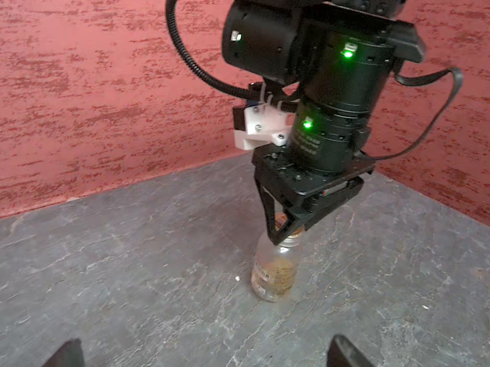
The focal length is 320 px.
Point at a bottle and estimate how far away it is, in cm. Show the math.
Pixel: (276, 258)
Edges: (255, 258), (297, 266)
Size in pixels = √((297 − 255)² + (266 − 258)²) = 43 px
Actual size ≈ 4.7 cm
Distance from the camera = focal length × actual size ÷ size in pixels = 320 × 4.7 ÷ 43 = 35.0 cm
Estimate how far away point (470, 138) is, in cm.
60.2
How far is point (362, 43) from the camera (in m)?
0.21
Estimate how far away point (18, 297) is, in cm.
38.1
